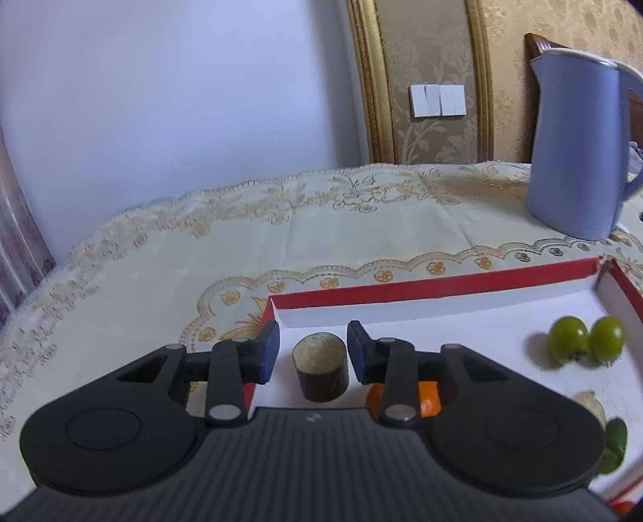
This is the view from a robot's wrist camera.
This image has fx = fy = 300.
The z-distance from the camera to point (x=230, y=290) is 29.9 cm.
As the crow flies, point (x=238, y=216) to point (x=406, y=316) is 30.9 cm.
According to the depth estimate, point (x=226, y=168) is 81.4 cm from the camera.
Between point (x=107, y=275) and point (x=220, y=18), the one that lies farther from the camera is point (x=220, y=18).
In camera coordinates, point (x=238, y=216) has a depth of 44.5 cm.
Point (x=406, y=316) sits 22.1 cm from the camera.
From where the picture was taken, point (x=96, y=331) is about 27.0 cm away.
